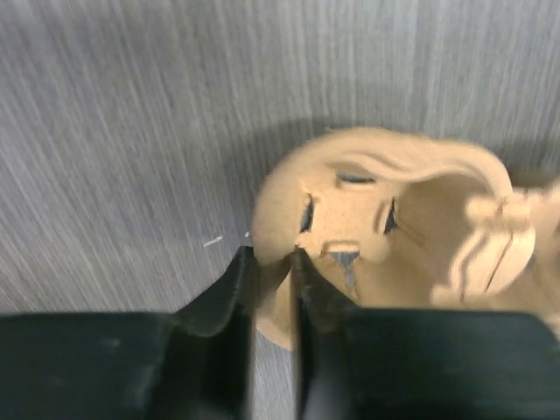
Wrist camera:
1. What depth does the camera see point (x=290, y=53) at? Roughly is fine. Say it as you would aloud.
Fourteen centimetres.
2. distance from point (x=331, y=196) to point (x=290, y=53)? Roughly is fine. Say it as you would aloud.
Six centimetres.
3. Point (x=107, y=135): more than 7 centimetres from the lens or not?
Yes.
4. If I'm looking through this camera, how far away is point (x=409, y=122)? Roughly is fine. Say it as you would aloud.
Sixteen centimetres.
